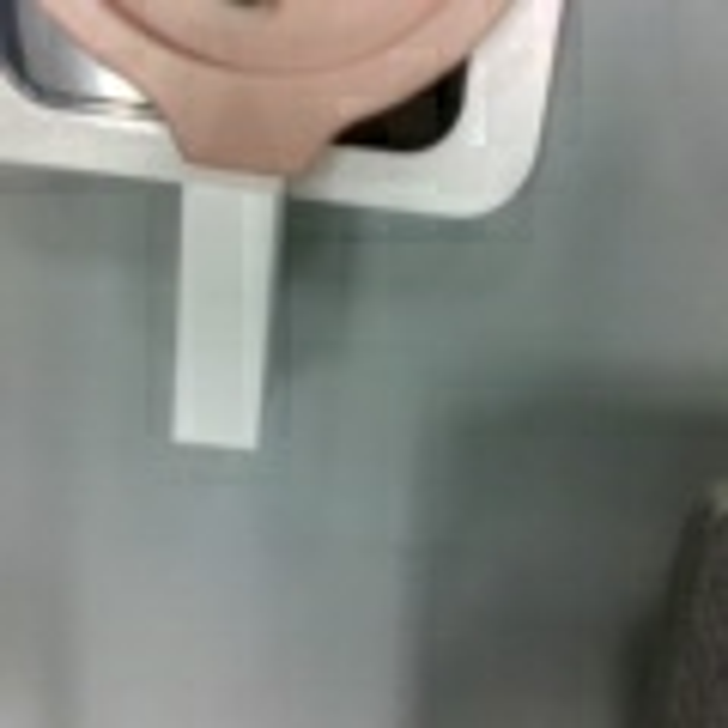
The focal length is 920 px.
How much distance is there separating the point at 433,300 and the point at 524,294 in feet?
0.091

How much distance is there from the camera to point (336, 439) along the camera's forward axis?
0.296 meters

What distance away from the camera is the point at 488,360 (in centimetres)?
28.7

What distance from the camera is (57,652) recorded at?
0.317 meters

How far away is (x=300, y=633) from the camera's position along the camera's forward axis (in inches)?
12.53

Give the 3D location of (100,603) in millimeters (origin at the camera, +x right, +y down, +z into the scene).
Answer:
(-99, 71, 312)

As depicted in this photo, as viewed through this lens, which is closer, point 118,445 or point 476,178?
point 476,178

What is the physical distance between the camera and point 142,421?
0.290 meters

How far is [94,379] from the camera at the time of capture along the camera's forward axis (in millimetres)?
285

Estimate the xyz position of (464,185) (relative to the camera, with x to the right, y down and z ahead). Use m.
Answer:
(0.018, -0.052, 0.232)

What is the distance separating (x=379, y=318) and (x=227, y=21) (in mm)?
100

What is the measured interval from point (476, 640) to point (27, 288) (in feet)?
0.611

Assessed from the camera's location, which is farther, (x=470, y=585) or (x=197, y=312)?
(x=470, y=585)

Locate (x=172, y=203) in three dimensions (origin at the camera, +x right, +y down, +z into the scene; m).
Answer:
(-0.064, -0.055, 0.266)

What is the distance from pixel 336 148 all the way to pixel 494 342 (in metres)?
0.086

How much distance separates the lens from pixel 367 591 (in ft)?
1.030

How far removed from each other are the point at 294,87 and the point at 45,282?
0.365 feet

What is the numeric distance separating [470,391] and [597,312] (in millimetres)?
46

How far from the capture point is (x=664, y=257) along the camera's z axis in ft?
0.907

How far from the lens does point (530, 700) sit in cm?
33.0

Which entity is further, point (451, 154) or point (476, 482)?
point (476, 482)
